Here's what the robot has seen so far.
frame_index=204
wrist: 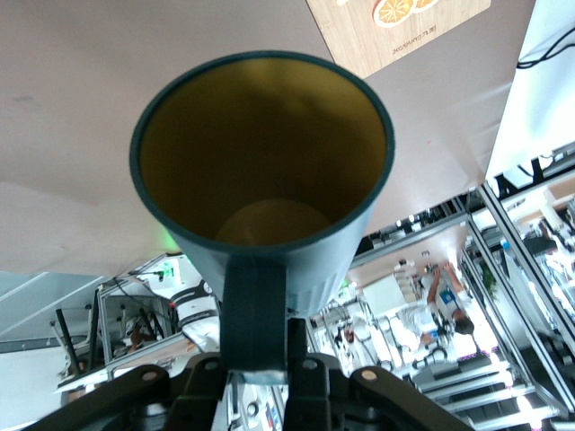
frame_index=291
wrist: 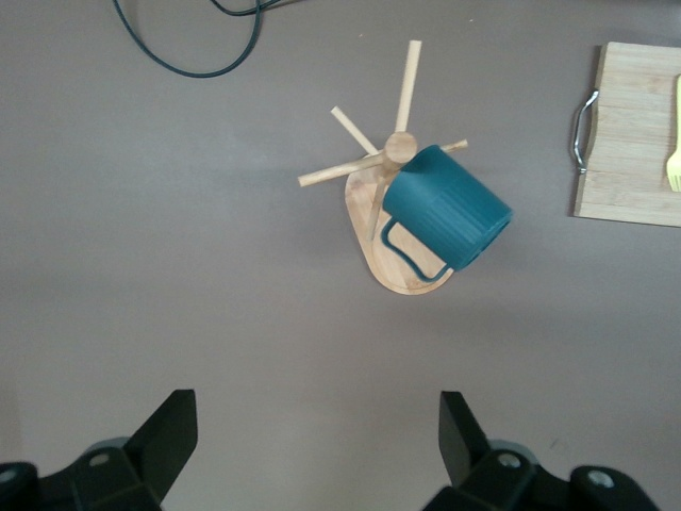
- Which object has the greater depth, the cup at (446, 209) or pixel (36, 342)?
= pixel (36, 342)
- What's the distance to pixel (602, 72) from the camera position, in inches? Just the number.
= 22.2
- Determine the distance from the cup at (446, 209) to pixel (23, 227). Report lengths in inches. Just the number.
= 25.3
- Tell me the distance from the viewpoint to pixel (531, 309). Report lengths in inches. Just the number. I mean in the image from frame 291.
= 24.6
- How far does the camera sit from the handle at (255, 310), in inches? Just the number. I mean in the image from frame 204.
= 3.8
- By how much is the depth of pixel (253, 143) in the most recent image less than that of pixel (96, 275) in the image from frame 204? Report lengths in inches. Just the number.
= 15.7
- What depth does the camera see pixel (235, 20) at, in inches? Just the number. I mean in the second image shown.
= 23.0
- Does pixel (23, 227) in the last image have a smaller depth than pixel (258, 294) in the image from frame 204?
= No.
